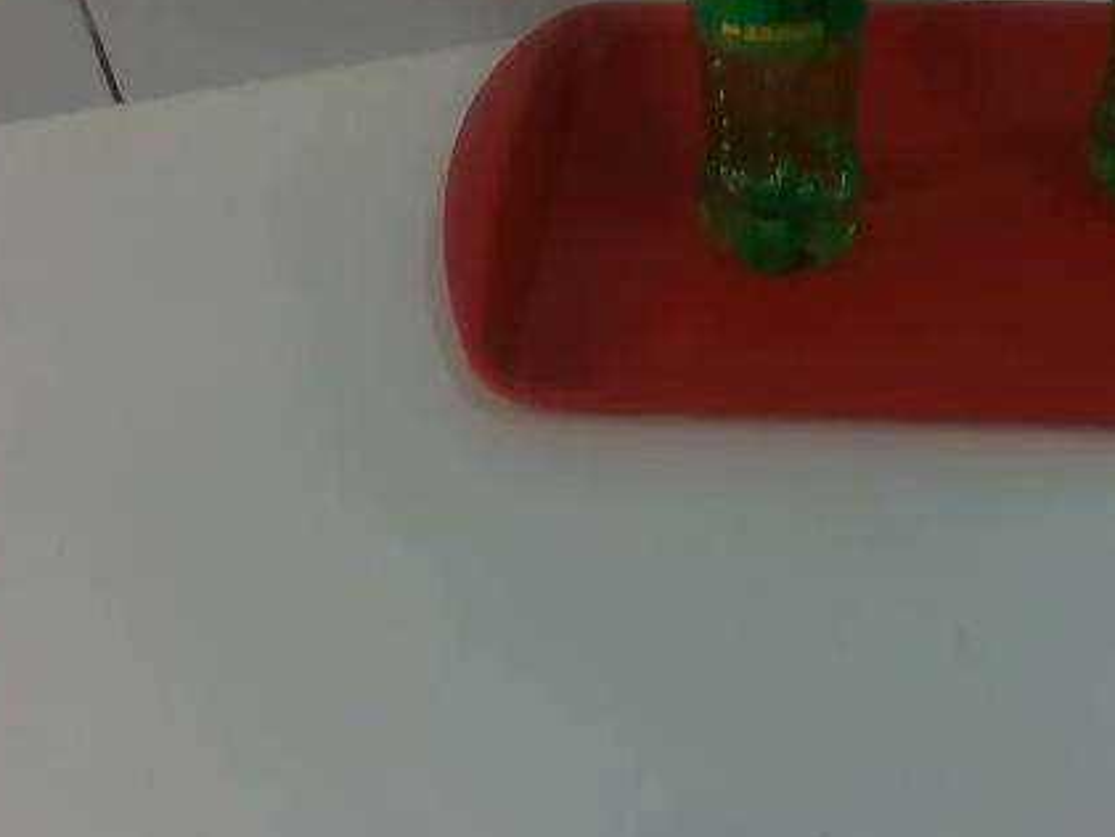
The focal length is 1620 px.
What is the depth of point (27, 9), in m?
0.68
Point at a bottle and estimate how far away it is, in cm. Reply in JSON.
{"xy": [779, 27], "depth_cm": 53.7}
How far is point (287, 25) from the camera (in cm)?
71.0
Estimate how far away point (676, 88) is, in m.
0.70
